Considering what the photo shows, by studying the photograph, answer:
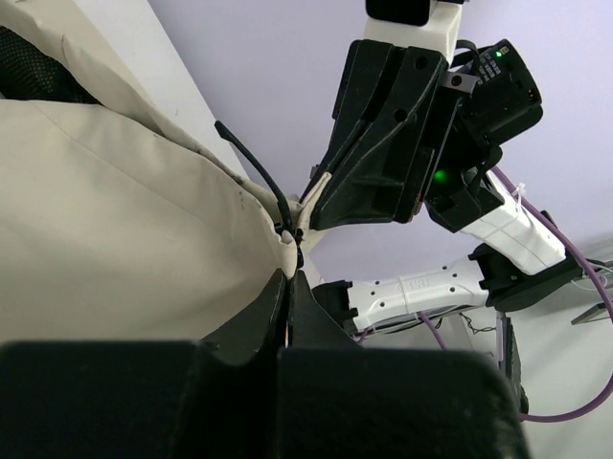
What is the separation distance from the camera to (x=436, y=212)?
0.348 meters

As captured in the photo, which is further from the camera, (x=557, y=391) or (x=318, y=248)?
(x=557, y=391)

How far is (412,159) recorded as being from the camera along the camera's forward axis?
0.225m

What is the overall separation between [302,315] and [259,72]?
2.276 feet

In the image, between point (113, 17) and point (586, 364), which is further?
point (586, 364)

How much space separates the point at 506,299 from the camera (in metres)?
0.514

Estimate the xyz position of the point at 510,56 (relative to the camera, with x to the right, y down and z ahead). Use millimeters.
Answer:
(142, -121, 256)

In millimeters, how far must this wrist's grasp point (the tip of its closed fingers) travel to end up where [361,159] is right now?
81

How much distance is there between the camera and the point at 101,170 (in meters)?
0.212

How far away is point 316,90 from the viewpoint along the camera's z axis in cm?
70.7

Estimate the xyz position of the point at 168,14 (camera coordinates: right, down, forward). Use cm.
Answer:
(-25.0, -39.7, 67.7)

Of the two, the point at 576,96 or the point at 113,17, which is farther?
the point at 576,96

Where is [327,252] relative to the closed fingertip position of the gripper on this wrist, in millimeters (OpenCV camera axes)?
(58, 32, 740)

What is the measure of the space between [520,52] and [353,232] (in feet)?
1.511

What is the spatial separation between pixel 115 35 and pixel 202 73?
204mm

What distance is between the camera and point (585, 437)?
117.5 centimetres

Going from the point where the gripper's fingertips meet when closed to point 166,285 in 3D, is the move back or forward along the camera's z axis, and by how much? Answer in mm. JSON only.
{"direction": "forward", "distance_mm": 41}

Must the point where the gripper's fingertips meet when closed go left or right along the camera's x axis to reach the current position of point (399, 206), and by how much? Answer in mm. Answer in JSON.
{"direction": "right", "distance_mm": 66}

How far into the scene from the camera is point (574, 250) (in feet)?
1.427

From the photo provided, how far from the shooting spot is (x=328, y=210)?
19.0 centimetres

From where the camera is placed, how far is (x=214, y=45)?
0.692 m

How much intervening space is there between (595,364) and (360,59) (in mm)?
1220

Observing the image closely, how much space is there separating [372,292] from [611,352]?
2.917 ft

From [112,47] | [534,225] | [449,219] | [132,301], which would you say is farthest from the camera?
[112,47]

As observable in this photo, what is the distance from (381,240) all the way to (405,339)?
1.100ft

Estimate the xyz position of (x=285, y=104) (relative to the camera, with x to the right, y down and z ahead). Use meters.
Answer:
(-0.037, -0.248, 0.728)

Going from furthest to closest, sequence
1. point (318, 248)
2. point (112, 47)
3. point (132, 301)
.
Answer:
point (318, 248), point (112, 47), point (132, 301)
